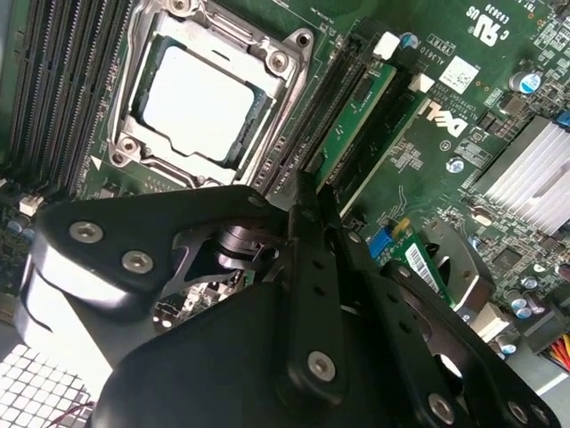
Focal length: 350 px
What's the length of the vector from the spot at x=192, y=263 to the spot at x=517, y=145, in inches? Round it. 6 inches
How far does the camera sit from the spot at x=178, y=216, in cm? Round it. 9 centimeters
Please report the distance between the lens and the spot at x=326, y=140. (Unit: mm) 168 millimeters
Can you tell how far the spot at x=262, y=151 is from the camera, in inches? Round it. 7 inches
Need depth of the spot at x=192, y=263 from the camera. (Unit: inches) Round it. 4 inches
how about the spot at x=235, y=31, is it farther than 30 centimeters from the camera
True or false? False
